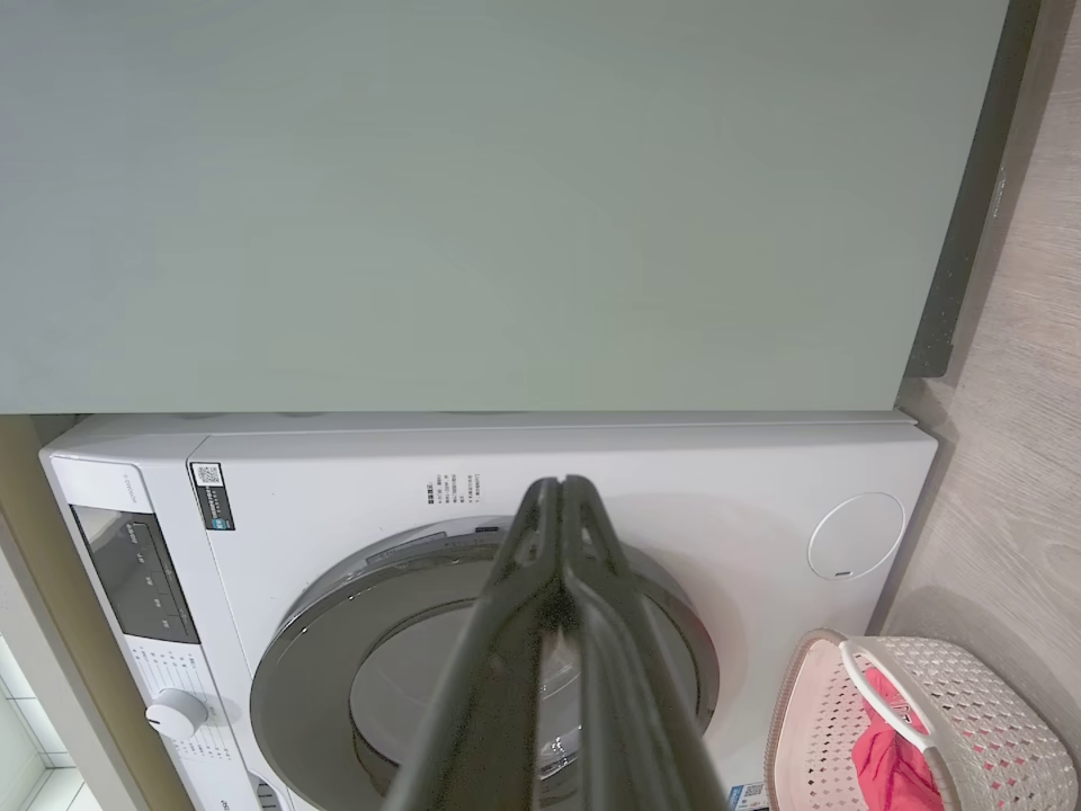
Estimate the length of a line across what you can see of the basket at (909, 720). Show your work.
True span ≈ 26.8 cm
Edge pixels: (774, 720), (1043, 720)
Apparent span = 1043 − 774 = 269 px
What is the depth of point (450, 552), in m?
0.504
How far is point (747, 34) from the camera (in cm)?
40.4
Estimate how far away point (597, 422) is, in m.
0.534
